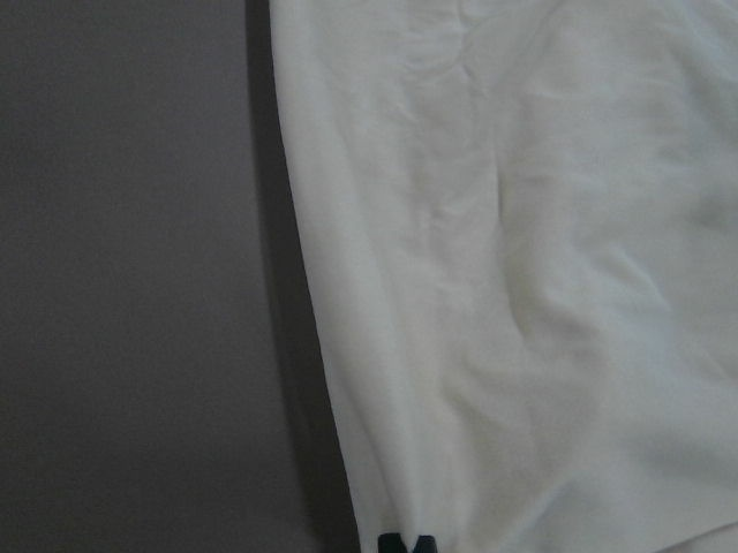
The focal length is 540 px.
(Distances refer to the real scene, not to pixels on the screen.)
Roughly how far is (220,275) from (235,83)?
0.066m

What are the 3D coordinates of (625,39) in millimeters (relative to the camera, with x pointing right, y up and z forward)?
(108, 101, 225)

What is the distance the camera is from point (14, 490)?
14.4cm

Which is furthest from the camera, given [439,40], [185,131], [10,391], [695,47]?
[695,47]

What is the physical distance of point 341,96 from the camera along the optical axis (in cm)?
18.7

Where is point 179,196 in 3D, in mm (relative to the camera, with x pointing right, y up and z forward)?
(-60, 26, 170)

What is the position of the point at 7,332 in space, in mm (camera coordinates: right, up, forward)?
(-102, -15, 150)

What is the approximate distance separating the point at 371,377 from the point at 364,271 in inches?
1.29

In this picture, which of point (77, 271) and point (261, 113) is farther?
point (261, 113)

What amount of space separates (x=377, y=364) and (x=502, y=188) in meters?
0.084

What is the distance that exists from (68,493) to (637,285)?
0.198 m

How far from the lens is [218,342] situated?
16.5 cm

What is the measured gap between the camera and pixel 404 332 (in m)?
0.173

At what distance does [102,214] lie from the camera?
0.163 meters

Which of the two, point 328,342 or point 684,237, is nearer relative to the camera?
point 328,342

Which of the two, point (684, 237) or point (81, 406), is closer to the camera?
point (81, 406)

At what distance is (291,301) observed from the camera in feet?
0.569

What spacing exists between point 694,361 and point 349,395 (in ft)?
0.441

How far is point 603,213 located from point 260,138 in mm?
128

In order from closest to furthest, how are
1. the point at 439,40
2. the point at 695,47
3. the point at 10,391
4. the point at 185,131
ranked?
1. the point at 10,391
2. the point at 185,131
3. the point at 439,40
4. the point at 695,47

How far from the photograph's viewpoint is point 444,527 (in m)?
0.158

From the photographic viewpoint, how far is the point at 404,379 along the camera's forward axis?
0.158 metres

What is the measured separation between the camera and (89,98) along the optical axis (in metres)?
0.167
